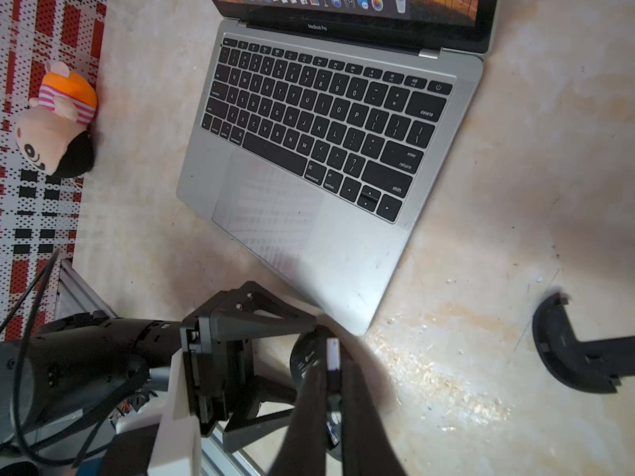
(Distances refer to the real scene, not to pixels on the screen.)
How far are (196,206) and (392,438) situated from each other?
315 mm

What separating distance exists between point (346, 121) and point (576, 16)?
0.505 ft

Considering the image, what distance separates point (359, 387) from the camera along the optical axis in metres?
0.084

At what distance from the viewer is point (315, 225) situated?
24.3 cm

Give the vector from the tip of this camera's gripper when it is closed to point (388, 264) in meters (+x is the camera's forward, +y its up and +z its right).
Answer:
(0.109, 0.031, 0.050)

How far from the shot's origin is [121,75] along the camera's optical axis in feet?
1.565

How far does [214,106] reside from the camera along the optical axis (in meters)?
0.325

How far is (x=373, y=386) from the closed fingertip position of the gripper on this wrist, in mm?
147

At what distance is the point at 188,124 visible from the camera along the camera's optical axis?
0.366m

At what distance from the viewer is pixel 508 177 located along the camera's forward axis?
0.555ft

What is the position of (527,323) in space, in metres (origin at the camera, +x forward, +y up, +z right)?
(0.164, -0.051, 0.135)

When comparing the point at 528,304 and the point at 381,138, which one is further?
the point at 381,138

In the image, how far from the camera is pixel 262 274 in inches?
11.36

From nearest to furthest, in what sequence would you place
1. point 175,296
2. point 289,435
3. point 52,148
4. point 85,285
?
point 289,435, point 175,296, point 52,148, point 85,285

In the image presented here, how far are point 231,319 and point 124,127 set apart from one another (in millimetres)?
437

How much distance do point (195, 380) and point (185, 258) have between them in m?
0.188

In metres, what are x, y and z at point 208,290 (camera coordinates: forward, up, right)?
(0.339, -0.061, -0.134)

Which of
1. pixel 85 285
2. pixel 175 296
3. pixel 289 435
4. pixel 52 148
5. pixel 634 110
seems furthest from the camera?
pixel 85 285

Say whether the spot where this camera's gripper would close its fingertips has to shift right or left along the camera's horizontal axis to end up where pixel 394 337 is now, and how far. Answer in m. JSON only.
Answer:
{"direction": "right", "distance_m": 0.057}

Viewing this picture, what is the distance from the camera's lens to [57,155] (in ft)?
1.553

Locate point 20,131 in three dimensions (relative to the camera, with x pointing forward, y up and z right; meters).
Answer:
(0.462, 0.163, -0.486)

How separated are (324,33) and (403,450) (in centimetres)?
33.6

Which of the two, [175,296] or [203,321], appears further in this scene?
[175,296]

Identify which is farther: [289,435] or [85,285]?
[85,285]

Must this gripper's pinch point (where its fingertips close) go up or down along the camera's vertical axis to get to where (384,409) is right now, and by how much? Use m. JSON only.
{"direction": "down", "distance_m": 0.080}

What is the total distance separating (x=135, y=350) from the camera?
240 millimetres

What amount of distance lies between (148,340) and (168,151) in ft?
0.845
